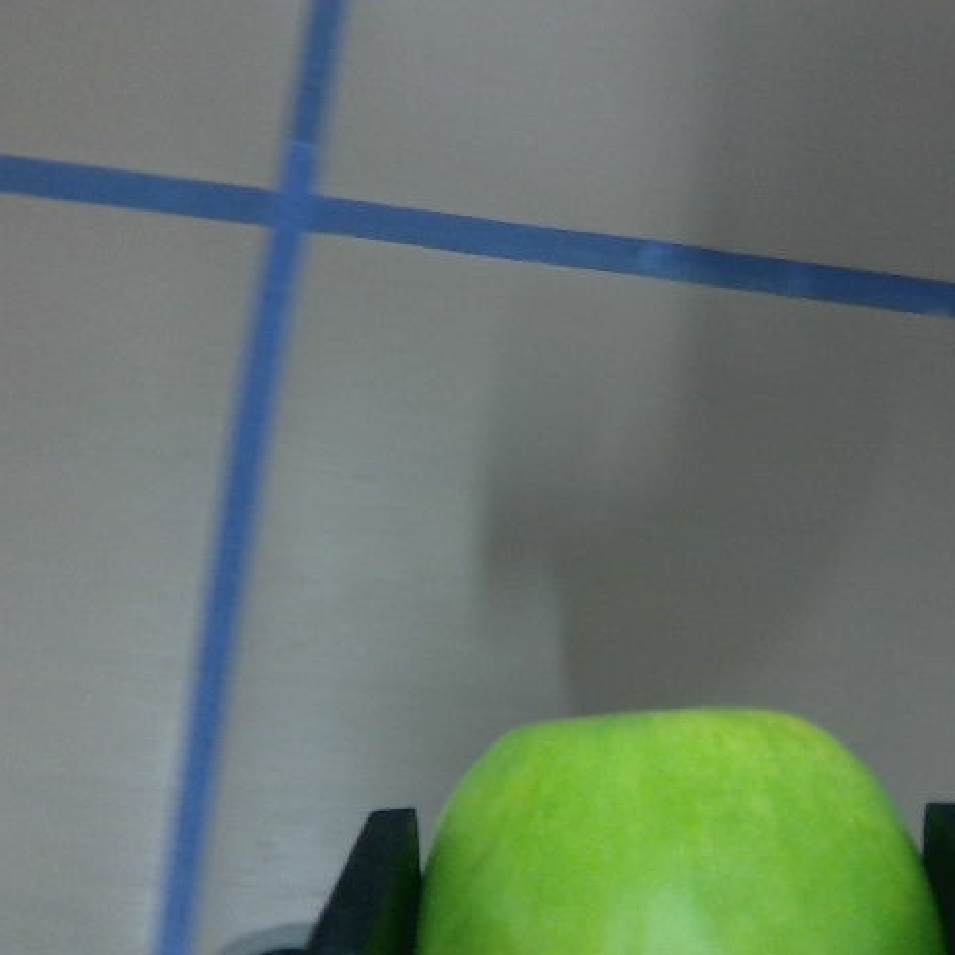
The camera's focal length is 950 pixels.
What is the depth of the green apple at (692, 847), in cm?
15.5
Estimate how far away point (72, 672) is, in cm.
25.4
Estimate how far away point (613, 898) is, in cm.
13.5
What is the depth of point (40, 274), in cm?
24.4
